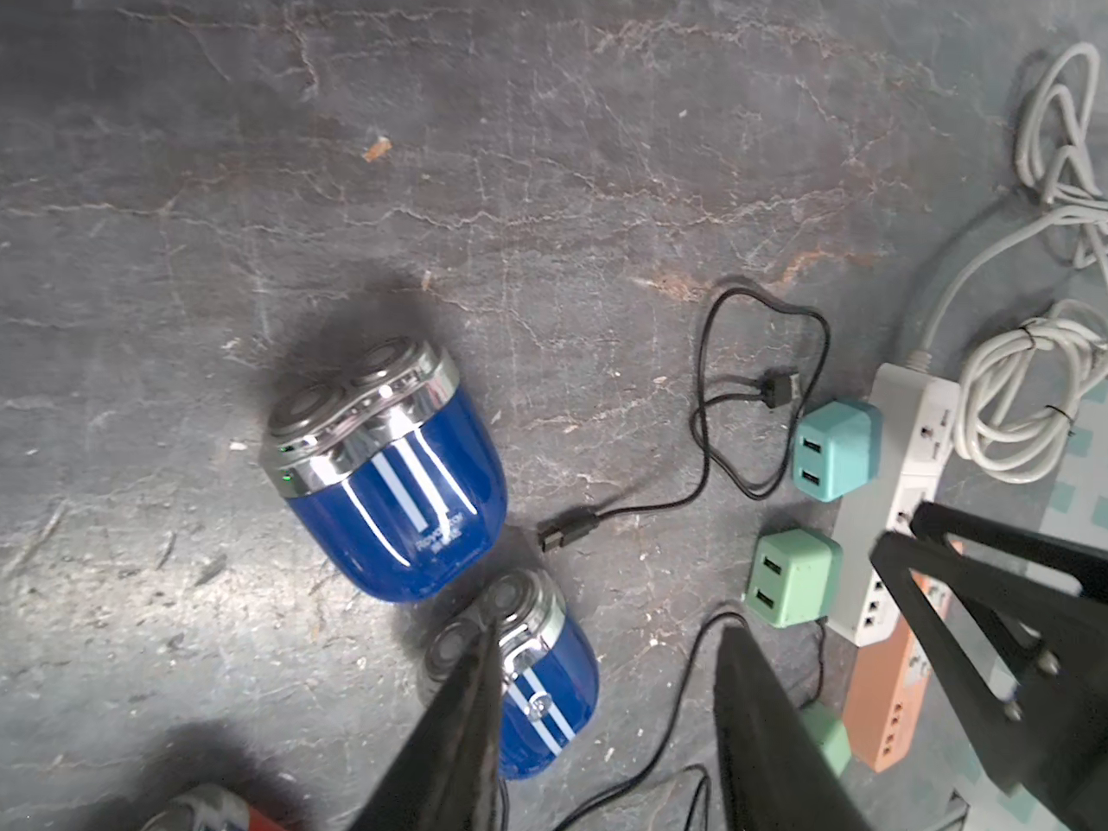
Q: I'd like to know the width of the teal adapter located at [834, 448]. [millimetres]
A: about 47 mm
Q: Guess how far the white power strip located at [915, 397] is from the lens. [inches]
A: about 13.2 in
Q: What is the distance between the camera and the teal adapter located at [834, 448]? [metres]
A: about 0.300 m
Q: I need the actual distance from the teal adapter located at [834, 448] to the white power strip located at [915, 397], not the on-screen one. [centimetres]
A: about 7.4 cm
